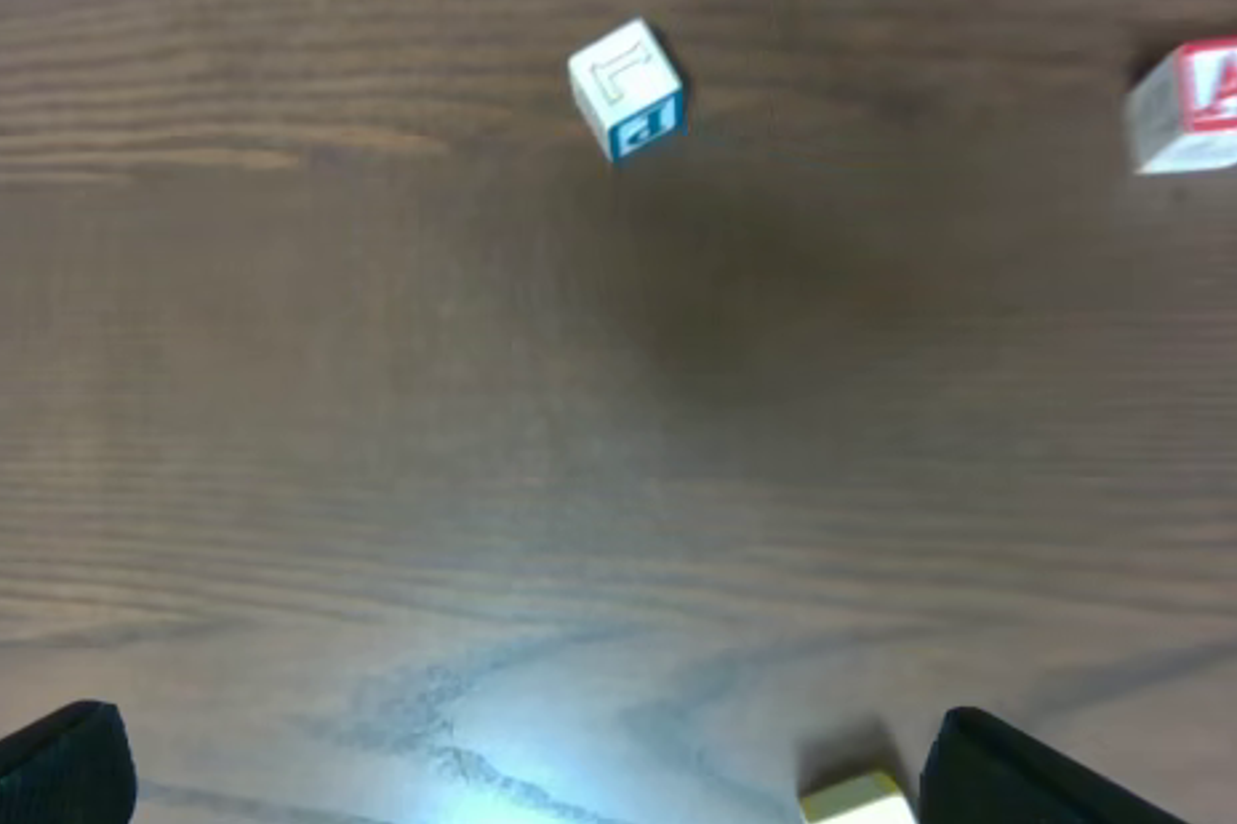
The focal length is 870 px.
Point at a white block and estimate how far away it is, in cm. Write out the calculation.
Position in the image: (1214, 100)
Opposite edges: (1201, 44), (1215, 166)
Size in the image = sqrt((1215 - 1201)^2 + (166 - 44)^2) = 123 px
True size ≈ 4.0 cm
Distance from the camera = focal length * true size / size in the image = 870 * 4.0 / 123 = 28.3 cm
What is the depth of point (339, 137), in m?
0.347
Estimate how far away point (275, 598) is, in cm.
32.9
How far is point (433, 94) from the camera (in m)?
0.342
